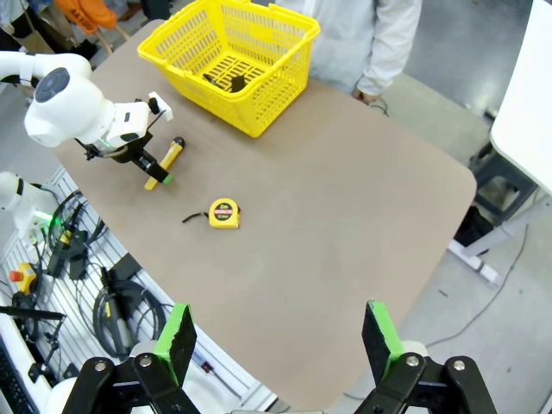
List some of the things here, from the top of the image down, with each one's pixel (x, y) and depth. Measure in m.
- yellow plastic basket: [244, 62], 0.770 m
- black object: [238, 83], 0.688 m
- dark plastic stool: [486, 164], 1.170 m
- yellow tape measure: [223, 213], 0.611 m
- black object: [473, 226], 1.328 m
- black object: [78, 261], 0.799 m
- black object: [127, 266], 0.771 m
- red emergency stop button: [15, 276], 0.721 m
- black object: [128, 294], 0.741 m
- black object: [118, 329], 0.675 m
- black object: [71, 372], 0.683 m

